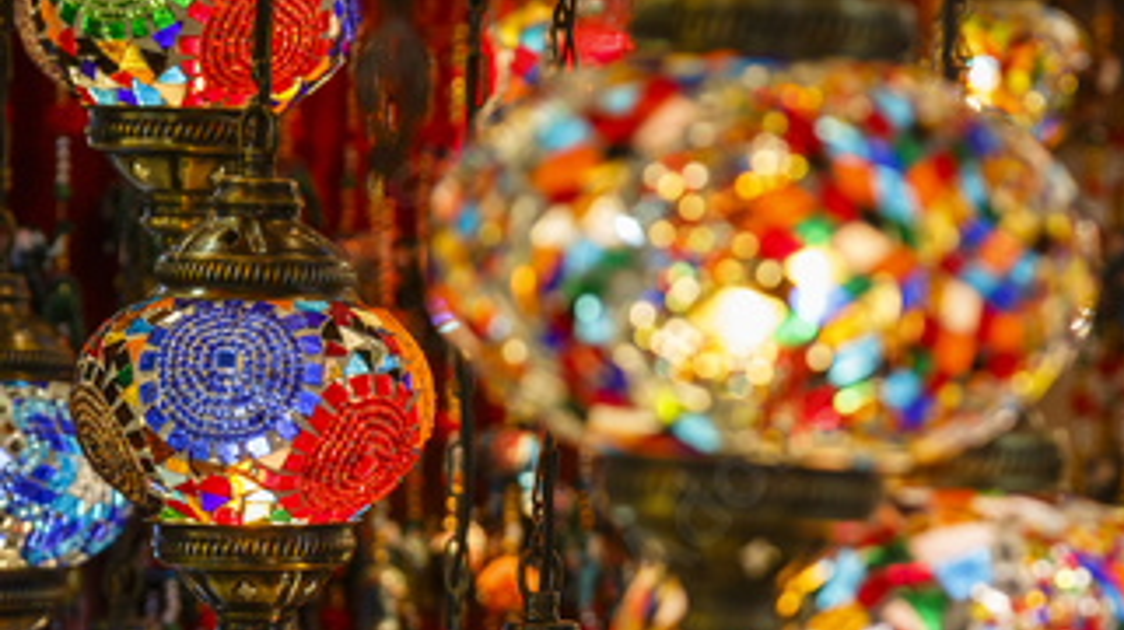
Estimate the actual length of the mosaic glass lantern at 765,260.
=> 0.18 meters.
